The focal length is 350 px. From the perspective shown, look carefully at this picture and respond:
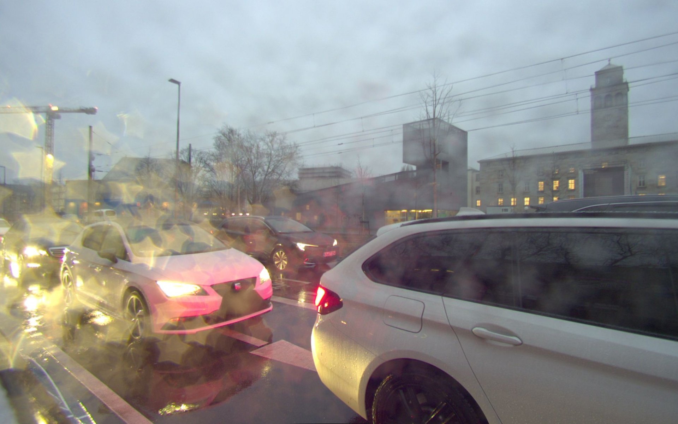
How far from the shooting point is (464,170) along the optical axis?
4841cm

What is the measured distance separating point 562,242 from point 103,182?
35574 millimetres

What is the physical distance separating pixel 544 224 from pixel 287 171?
260ft

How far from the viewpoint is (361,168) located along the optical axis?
26051 mm

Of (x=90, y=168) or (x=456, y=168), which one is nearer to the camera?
(x=90, y=168)

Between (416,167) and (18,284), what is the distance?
145ft

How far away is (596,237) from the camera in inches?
65.7

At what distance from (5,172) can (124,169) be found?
30548 millimetres

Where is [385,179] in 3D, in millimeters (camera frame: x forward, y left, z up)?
(47100, -6875, 4099)

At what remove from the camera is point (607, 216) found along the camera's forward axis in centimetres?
163

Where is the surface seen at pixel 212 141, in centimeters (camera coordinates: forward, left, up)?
(7664, 2632, 1474)

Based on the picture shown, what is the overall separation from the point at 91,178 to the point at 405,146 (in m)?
33.8

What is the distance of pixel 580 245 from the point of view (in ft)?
5.56

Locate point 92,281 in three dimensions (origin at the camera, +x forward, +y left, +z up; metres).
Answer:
(5.43, 3.72, -1.06)

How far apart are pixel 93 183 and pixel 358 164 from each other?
22.8 m

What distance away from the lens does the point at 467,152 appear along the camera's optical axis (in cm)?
4899

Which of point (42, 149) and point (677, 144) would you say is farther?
point (677, 144)

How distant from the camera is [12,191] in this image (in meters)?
49.1

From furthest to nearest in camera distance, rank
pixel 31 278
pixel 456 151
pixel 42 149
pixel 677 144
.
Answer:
1. pixel 677 144
2. pixel 456 151
3. pixel 42 149
4. pixel 31 278

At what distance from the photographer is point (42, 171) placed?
3820cm

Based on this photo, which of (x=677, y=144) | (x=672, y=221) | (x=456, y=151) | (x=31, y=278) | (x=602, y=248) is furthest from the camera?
(x=677, y=144)

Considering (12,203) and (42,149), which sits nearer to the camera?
(42,149)

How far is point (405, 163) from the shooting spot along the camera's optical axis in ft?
148
